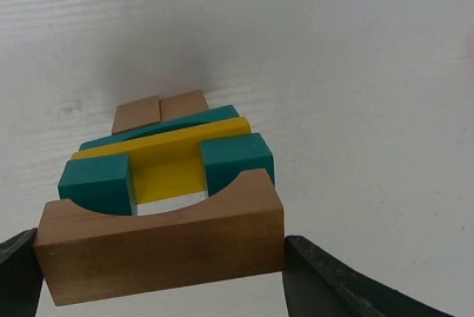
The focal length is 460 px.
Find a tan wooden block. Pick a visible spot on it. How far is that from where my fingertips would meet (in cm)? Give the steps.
Where the fingertips would meet: at (164, 243), depth ≈ 14.9 cm
Tan wooden block: at (228, 236), depth ≈ 13.6 cm
Ahead = object depth - fingertip depth = 13.6 - 14.9 = -1.3 cm
Right of the fingertips ≈ 1.9 cm
Down from the fingertips ≈ -0.4 cm
Total distance = √(ahead² + right² + down²) = √((-1.3)² + 1.9² + (-0.4)²) = 2.3 cm
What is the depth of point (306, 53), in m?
0.257
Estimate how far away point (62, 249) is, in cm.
13.6
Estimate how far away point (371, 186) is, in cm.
29.7
